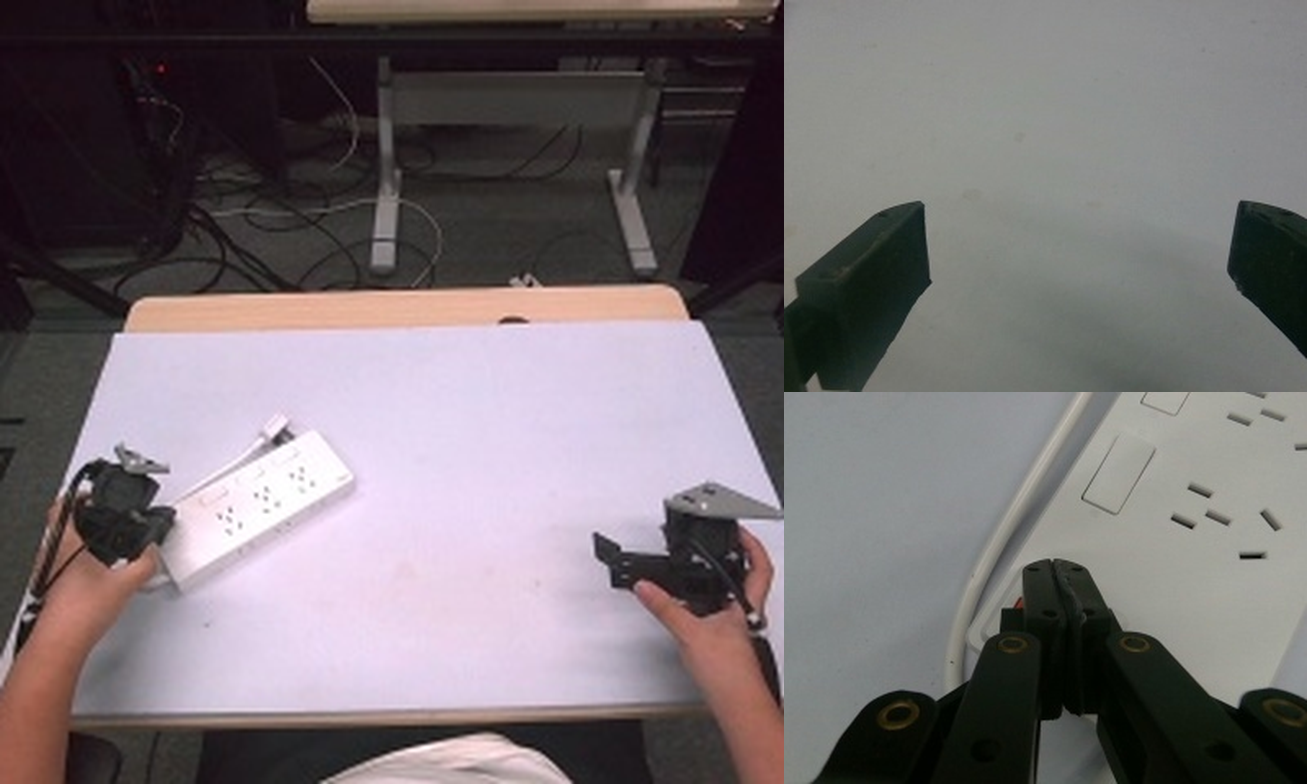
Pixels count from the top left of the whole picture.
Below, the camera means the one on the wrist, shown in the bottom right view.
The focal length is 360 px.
How broad is the flat rectangular button at (1119, 472) (mm)?
Answer: 13
Let me know the depth of the flat rectangular button at (1119, 472). Report lengths in mm.
Answer: 123
